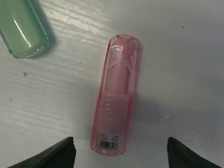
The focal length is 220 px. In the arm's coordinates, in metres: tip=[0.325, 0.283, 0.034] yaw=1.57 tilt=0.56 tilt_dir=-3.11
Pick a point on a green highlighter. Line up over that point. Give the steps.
Green highlighter: at (16, 22)
Spot straight below the gripper: (120, 138)
Gap right in the image ~ -0.063 m
Gap up in the image ~ 0.077 m
Image right, in the arm's axes = (cos(yaw), sin(yaw)) = (cos(1.57), sin(1.57)) = (0.001, 1.000)
Image up, in the arm's axes = (-sin(yaw), cos(yaw)) = (-1.000, 0.001)
Move = gap right * image right + gap up * image up = -0.063 * (0.001, 1.000) + 0.077 * (-1.000, 0.001) = (-0.077, -0.063) m
Target = tip + move = (0.325, 0.283) + (-0.077, -0.063) = (0.248, 0.220) m
Distance to move = sqrt((-0.077)**2 + (-0.063)**2) = 0.099 m
Lined up before moving (within 0.02 m)? 0.099 >= 0.02, so no
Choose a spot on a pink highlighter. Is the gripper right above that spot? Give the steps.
Pink highlighter: at (117, 103)
Spot straight below the gripper: (120, 138)
Gap right in the image ~ -0.002 m
Gap up in the image ~ 0.026 m
Image right, in the arm's axes = (cos(yaw), sin(yaw)) = (cos(1.57), sin(1.57)) = (0.001, 1.000)
Image up, in the arm's axes = (-sin(yaw), cos(yaw)) = (-1.000, 0.001)
Move = gap right * image right + gap up * image up = -0.002 * (0.001, 1.000) + 0.026 * (-1.000, 0.001) = (-0.026, -0.002) m
Target = tip + move = (0.325, 0.283) + (-0.026, -0.002) = (0.299, 0.281) m
Distance to move = sqrt((-0.026)**2 + (-0.002)**2) = 0.026 m
Lined up (within 0.02 m)? 0.026 >= 0.02, so no
